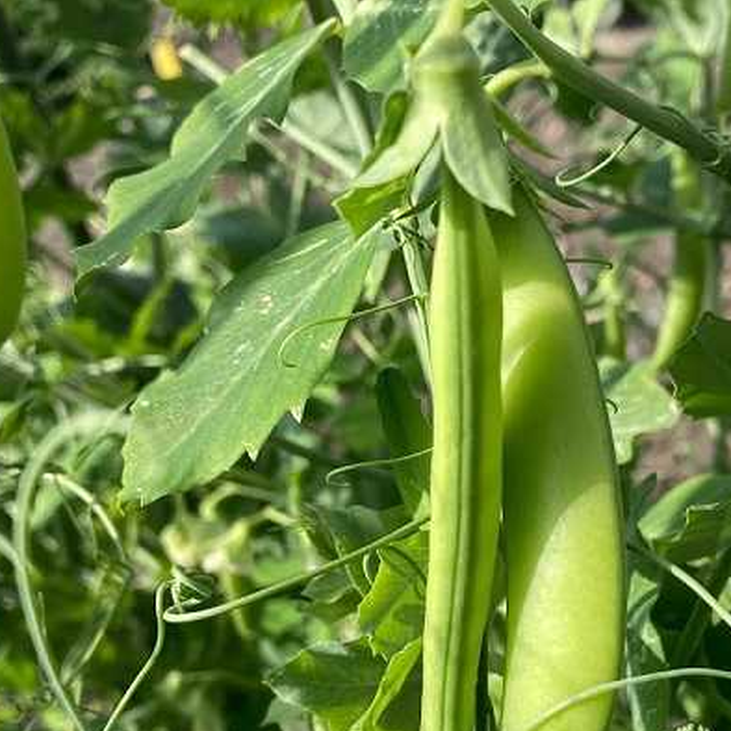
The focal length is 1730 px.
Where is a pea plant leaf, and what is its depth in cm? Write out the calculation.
Position in the image: (249, 364)
Opposite edges: (130, 498), (371, 230)
Span in pixels = √((371 - 130)² + (498 - 230)²) = 360 px
True span ≈ 4.9 cm
Distance = focal length × true span / span in pixels = 1730 × 4.9 / 360 = 23.5 cm
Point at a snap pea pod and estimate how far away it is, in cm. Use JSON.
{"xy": [459, 488], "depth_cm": 20.3}
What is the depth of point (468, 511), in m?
0.20
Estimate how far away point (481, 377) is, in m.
0.20
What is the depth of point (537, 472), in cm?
21.2
